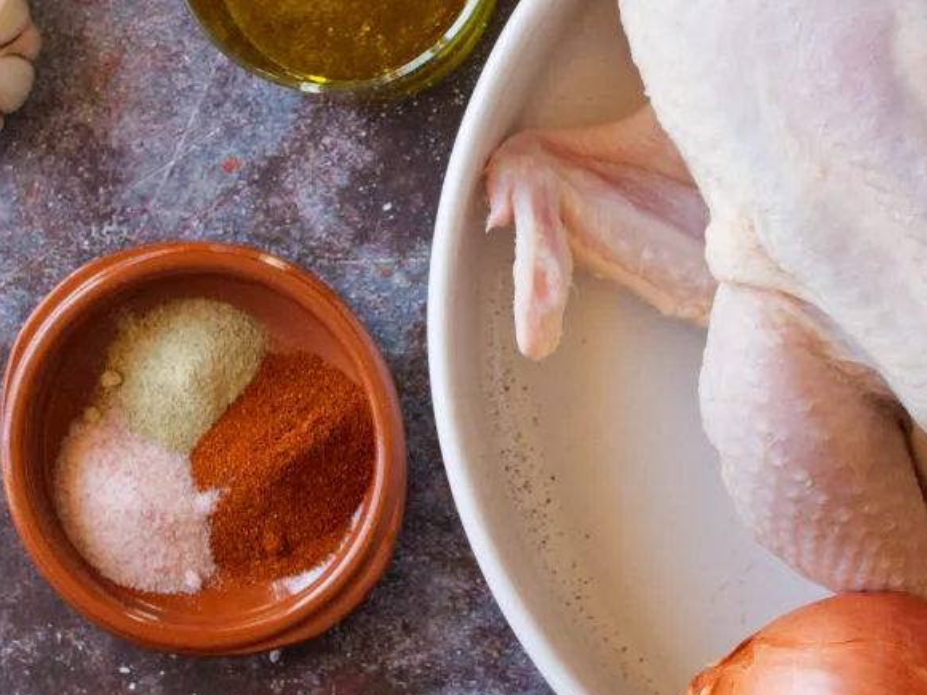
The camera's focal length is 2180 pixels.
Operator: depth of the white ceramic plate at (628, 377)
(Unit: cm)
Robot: 58.5 cm.
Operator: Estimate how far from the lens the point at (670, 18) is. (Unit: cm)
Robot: 50.8 cm.
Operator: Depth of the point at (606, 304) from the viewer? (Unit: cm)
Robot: 58.4 cm.
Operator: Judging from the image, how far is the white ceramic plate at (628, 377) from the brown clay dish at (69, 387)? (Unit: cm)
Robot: 15.4 cm.
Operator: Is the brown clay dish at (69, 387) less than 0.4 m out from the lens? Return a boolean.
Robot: False
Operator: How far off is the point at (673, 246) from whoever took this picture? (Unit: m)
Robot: 0.564 m.
